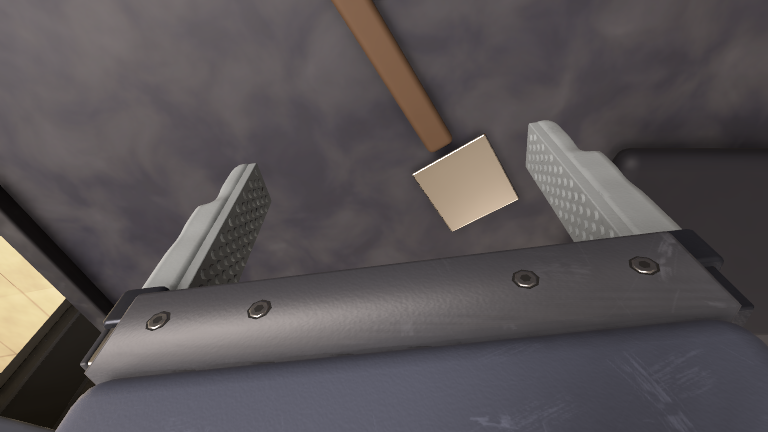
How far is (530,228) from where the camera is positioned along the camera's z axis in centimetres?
29.5

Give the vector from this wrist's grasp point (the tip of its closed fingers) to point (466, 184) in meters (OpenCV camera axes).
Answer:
(0.054, 0.000, 0.104)

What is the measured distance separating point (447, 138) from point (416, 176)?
0.114 feet

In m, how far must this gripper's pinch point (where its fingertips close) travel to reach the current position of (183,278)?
0.090

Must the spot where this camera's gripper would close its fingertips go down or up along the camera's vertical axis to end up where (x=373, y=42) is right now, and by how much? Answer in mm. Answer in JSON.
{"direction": "up", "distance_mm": 72}

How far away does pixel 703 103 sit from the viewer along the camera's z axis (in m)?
0.239

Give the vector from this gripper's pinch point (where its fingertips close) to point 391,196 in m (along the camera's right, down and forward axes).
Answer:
(0.002, 0.008, 0.114)

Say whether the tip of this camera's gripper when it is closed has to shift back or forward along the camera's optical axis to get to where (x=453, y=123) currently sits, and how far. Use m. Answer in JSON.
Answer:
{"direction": "forward", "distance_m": 0.082}

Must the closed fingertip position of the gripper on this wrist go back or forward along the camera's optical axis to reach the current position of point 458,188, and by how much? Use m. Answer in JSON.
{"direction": "forward", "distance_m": 0.106}

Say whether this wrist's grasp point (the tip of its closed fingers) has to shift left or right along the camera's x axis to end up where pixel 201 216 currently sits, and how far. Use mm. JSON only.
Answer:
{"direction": "left", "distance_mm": 65}

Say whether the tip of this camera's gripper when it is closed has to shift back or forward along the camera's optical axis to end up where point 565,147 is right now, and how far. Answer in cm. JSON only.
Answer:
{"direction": "back", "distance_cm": 3.1}

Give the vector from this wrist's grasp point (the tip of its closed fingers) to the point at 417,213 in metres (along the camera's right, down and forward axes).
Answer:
(0.021, 0.020, 0.123)

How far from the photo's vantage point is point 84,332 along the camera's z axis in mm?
779

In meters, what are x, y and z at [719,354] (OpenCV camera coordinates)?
(0.046, 0.019, 0.053)

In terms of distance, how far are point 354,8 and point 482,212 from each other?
159 mm

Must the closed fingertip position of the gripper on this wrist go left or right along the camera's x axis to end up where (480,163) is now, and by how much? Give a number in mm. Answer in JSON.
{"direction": "right", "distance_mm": 61}

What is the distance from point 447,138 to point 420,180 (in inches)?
1.42

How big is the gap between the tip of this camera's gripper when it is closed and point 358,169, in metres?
0.104

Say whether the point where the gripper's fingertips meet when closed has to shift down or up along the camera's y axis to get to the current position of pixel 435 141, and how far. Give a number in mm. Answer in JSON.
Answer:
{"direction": "up", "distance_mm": 25}

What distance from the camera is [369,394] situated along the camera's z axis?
0.056 meters
